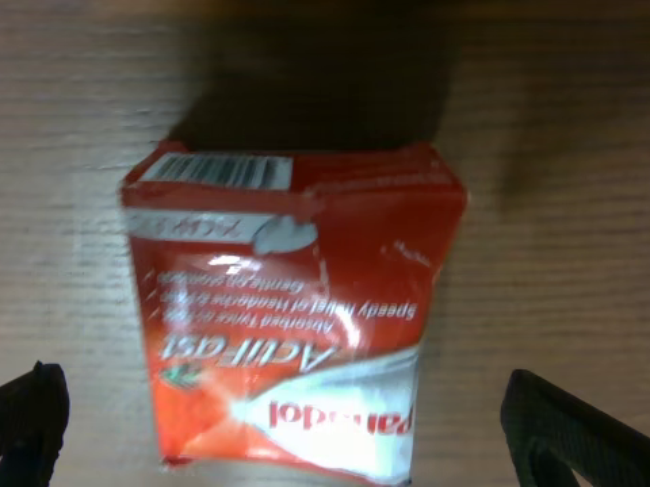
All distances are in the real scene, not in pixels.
The spot at (x=299, y=368) and the spot at (x=276, y=300): distance?
roughly 1.9cm
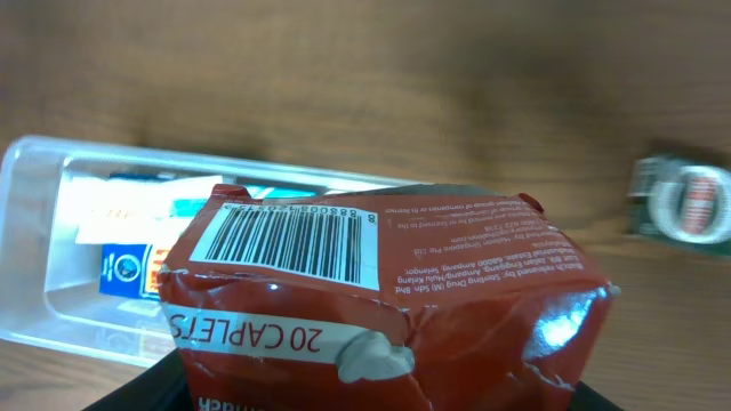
The spot at (x=43, y=23) and the spot at (x=254, y=155): distance?
roughly 24.1cm
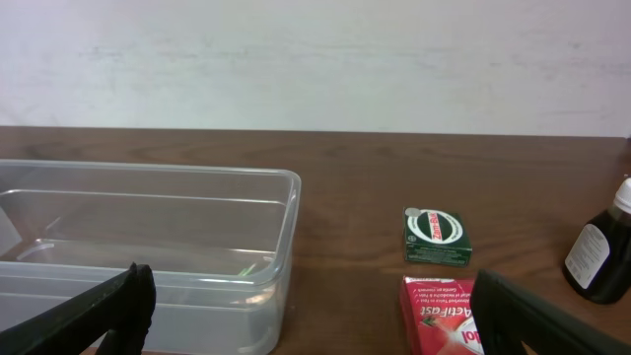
The spot at (x=93, y=331) and the spot at (x=437, y=215): distance?
roughly 32.7cm
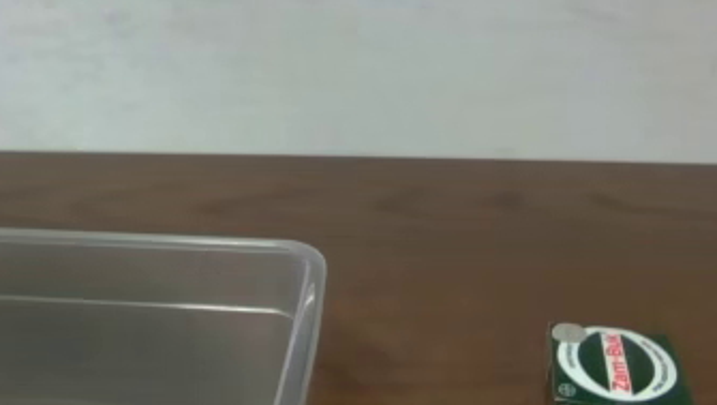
The spot at (x=399, y=41) and the spot at (x=459, y=157): distance?
roughly 11.4cm
